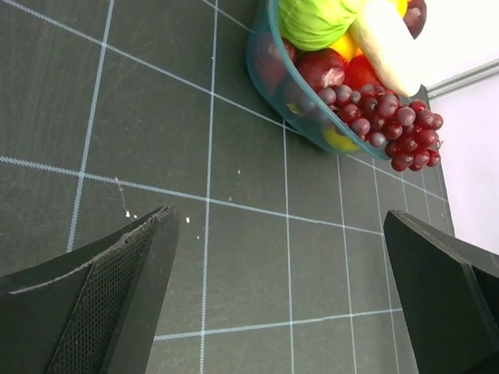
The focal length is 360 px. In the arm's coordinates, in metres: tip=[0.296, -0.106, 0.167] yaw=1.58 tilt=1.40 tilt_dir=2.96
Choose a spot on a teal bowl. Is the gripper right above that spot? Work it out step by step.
Teal bowl: pixel (280, 71)
Spot straight below the gripper: (118, 262)
Offset right in the picture ≈ 0.088 m
Offset up in the picture ≈ 0.181 m
Picture right, in the arm's axes = (cos(yaw), sin(yaw)) = (cos(1.58), sin(1.58)) = (-0.009, 1.000)
Picture up, in the arm's axes = (-sin(yaw), cos(yaw)) = (-1.000, -0.009)
Move = offset right × picture right + offset up × picture up = 0.088 × (-0.009, 1.000) + 0.181 × (-1.000, -0.009) = (-0.182, 0.086) m
Target = tip + move = (0.296, -0.106) + (-0.182, 0.086) = (0.114, -0.020) m
Distance to move = √((-0.182)² + 0.086²) = 0.201 m
Lined up (within 0.02 m)? 0.201 ≥ 0.02, so no
